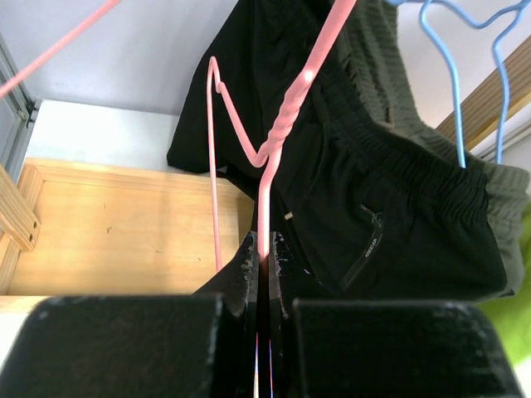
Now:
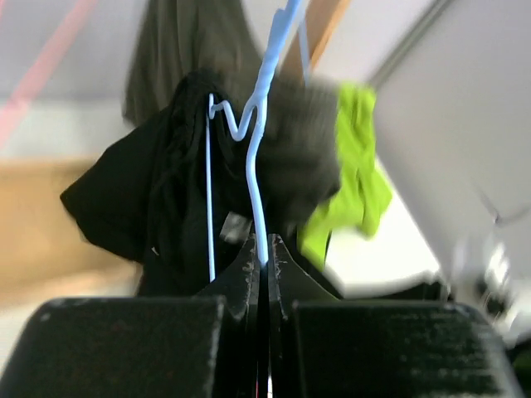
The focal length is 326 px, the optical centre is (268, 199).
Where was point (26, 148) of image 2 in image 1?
[153, 168]
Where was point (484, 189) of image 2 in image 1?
out of view
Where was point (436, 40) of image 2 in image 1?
out of view
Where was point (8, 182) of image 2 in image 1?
[133, 197]
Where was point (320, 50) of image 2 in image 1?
[488, 133]
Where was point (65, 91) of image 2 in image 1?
hidden
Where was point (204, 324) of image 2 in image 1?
on the gripper
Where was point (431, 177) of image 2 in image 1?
out of view
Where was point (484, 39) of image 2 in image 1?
out of view
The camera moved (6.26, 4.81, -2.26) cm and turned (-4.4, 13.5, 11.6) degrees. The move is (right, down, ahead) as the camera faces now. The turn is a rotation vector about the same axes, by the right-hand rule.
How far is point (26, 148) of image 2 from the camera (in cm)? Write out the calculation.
Same point in image 1: (153, 168)
Lens distortion: small
Without the rotation = (153, 168) rotated by (4.4, -13.5, -11.6) degrees = (49, 173)
Parallax in y = 173 - 148 = 25 px
Pixels from centre = 173 - 199 = -26 px
Depth = (focal length * move down - pixels from centre * move ahead) / parallax = (326 * 4.81 - (-26) * (-2.26)) / 25 = (1568.06 - 58.76) / 25 = 1509.3 / 25 = 60.4 cm
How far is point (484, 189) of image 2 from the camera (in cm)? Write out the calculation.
Same point in image 1: out of view, so can't triangulate
Depth by eye: about 82.3 cm
